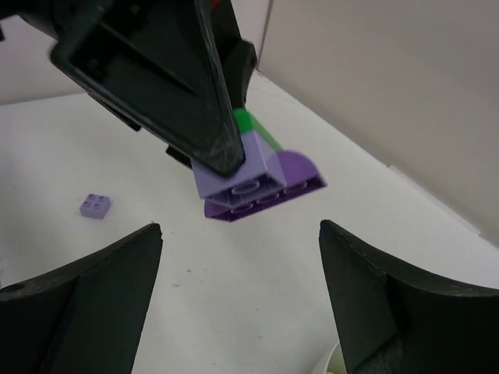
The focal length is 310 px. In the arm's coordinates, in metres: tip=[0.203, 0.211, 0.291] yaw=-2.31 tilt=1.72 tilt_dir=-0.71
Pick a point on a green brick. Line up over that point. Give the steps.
Green brick: pixel (246, 122)
Spot straight below the gripper: (240, 229)
Error right in the picture ≈ -0.004 m
Error up in the picture ≈ 0.018 m
Picture right, in the arm's axes = (cos(yaw), sin(yaw)) = (cos(-2.31), sin(-2.31)) = (-0.674, -0.739)
Picture up, in the arm's axes = (-sin(yaw), cos(yaw)) = (0.739, -0.674)
Move = error right × picture right + error up × picture up = -0.004 × (-0.674, -0.739) + 0.018 × (0.739, -0.674) = (0.016, -0.009) m
Target = tip + move = (0.203, 0.211) + (0.016, -0.009) = (0.219, 0.202) m
Length of the move = √(0.016² + (-0.009)²) = 0.018 m
Already lined up (within 0.02 m)? 0.018 < 0.02, so yes
